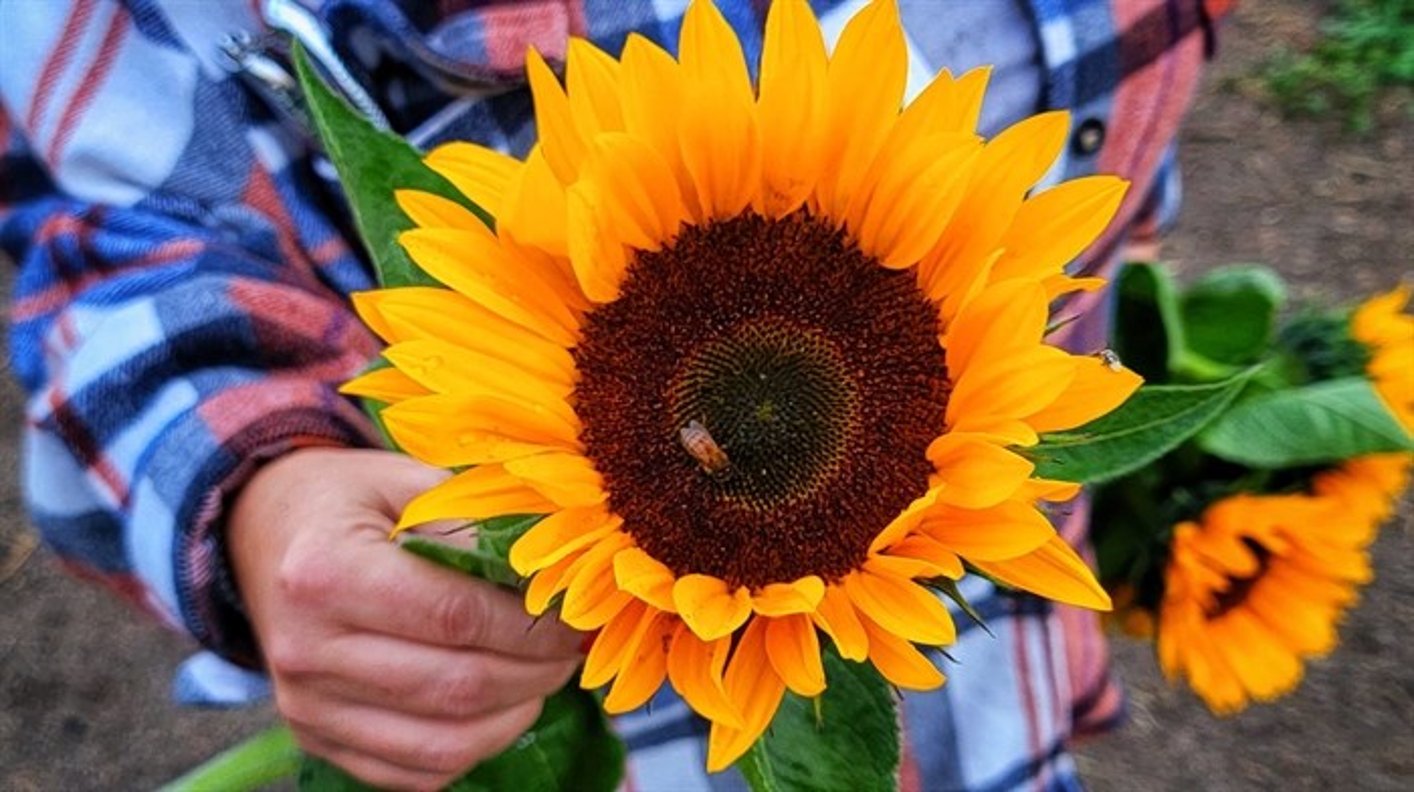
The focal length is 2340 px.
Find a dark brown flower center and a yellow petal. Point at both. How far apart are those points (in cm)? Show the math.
Dark brown flower center: pixel (760, 401), depth: about 52.4 cm
Yellow petal: pixel (990, 205), depth: about 49.0 cm
Gap in the image plane: about 6.3 cm
Depth gap = 52.4 - 49.0 = 3.4 cm
Straight-line distance = sqrt(gap in the image plane^2 + depth gap^2) = sqrt(6.3^2 + 3.4^2) = 7.2 cm
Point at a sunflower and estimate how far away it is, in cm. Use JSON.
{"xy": [1259, 592], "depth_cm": 84.7}
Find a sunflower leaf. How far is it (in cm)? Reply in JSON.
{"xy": [372, 176], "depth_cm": 52.9}
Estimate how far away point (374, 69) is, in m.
0.69
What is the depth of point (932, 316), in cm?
50.5
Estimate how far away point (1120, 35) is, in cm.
76.0
